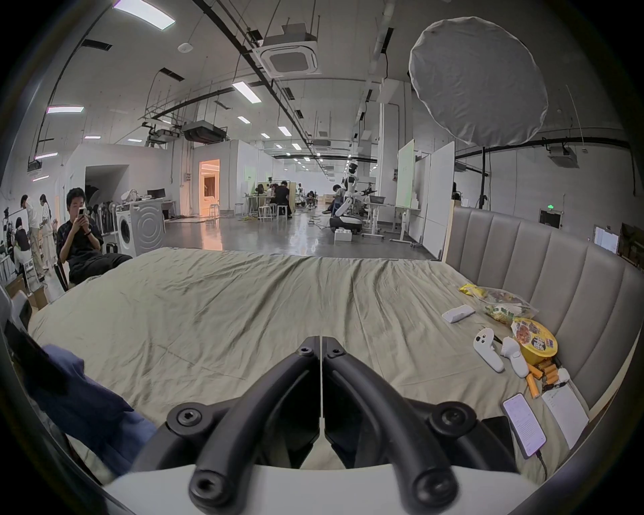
how much further back is the surface at (275, 137) compared to the surface at (256, 228)
Round it.
Answer:
Approximately 2.2 m
Depth reading at the surface at (431, 167)? Round it.
Answer:
Approximately 2.7 m
what is distance of the surface at (271, 113) to the camera
Round it.
Answer:
Approximately 5.7 m
Give me the range from the camera to the surface at (389, 153). Round it.
Answer:
Approximately 5.1 m
Is it the surface at (485, 305) or the surface at (214, 209) that's closer to the camera?
Answer:
The surface at (485, 305)
